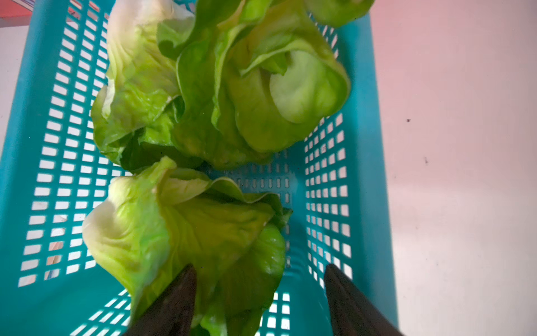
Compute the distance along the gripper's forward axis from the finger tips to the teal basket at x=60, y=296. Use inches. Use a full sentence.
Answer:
In the pointing direction, the distance still to close between the jaws and the teal basket at x=60, y=296 is 1.4in.
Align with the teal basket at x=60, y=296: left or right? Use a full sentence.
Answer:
From the hand's current position, the teal basket at x=60, y=296 is to the left.
